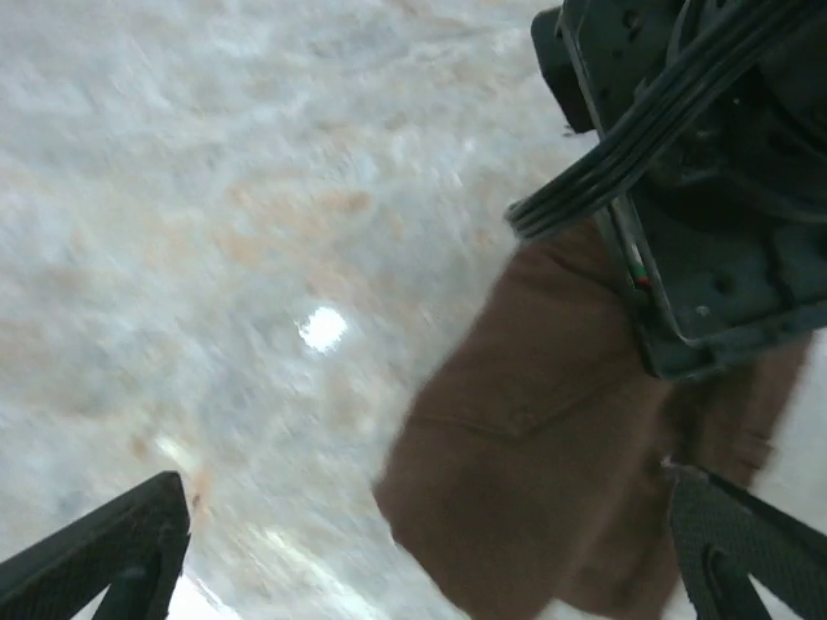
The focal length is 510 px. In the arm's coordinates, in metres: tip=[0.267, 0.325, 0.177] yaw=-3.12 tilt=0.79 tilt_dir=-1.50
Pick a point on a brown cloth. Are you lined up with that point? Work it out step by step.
Brown cloth: at (523, 487)
Where the gripper would land if it went straight down: (441, 494)
Offset right in the picture: about 0.030 m
Offset up in the picture: about 0.001 m
Picture right, in the arm's axes = (cos(yaw), sin(yaw)) = (cos(-3.12), sin(-3.12)) = (-1.000, -0.022)
Picture up, in the arm's axes = (-sin(yaw), cos(yaw)) = (0.022, -1.000)
Move = offset right * picture right + offset up * picture up = 0.030 * (-1.000, -0.022) + 0.001 * (0.022, -1.000) = (-0.030, -0.002) m
New position = tip + move = (0.267, 0.325) + (-0.030, -0.002) = (0.237, 0.323) m
Length of the move = sqrt((-0.030)^2 + (-0.002)^2) = 0.030 m
Lined up (within 0.02 m)? 0.030 >= 0.02, so no
